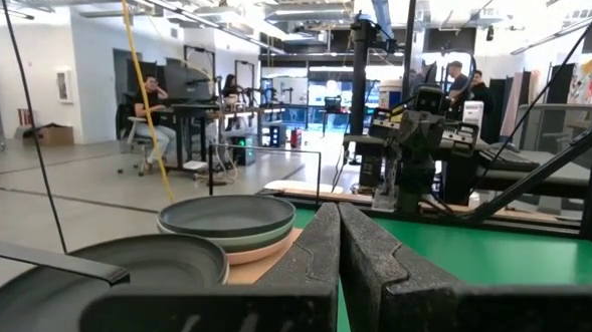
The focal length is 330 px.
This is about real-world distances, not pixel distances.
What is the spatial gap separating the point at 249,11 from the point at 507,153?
15.614 ft

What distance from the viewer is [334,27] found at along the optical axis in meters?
5.115

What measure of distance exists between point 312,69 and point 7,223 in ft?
13.087

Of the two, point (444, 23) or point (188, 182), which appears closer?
point (188, 182)

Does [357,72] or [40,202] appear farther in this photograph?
[40,202]

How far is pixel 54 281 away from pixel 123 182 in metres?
3.894

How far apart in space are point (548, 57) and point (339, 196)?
5552 mm

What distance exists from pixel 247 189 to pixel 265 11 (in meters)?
2.979

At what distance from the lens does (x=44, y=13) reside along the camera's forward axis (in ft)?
17.250

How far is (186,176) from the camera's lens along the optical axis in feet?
13.444

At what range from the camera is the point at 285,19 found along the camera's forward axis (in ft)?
16.498

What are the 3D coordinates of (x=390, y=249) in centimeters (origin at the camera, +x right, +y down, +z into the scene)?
(2.1, 1.9, 7.2)

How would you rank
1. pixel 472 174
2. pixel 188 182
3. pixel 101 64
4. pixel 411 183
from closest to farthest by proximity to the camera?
1. pixel 411 183
2. pixel 472 174
3. pixel 188 182
4. pixel 101 64

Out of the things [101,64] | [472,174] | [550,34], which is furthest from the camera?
[101,64]

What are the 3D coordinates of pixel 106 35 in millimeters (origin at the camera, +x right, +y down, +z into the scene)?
(-3245, -2234, 5648)

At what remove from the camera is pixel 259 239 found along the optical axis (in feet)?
1.401

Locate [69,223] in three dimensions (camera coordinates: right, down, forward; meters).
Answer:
(-1.838, 0.467, 2.693)

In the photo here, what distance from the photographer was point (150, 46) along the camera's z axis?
555.2 cm

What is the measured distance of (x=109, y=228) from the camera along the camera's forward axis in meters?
2.604

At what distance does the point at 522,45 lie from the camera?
15.427ft

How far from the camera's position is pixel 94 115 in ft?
18.485

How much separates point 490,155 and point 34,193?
4046 millimetres

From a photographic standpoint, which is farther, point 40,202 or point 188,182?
point 188,182
